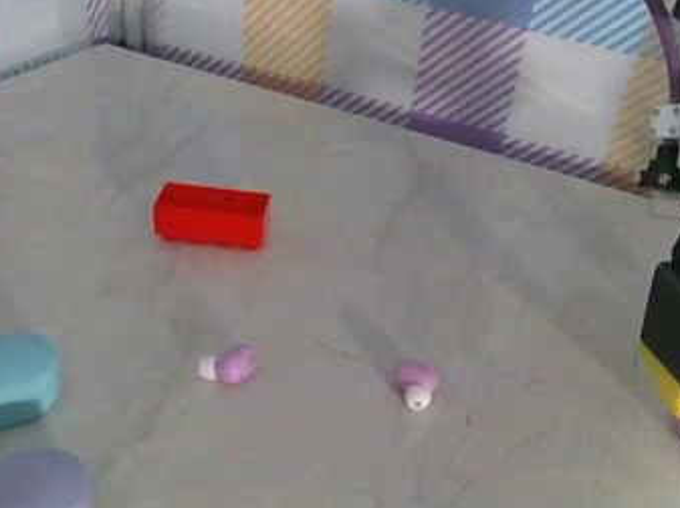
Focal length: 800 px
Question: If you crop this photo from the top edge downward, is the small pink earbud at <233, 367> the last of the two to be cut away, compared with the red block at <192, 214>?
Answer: Yes

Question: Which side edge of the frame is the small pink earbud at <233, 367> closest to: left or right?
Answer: Left

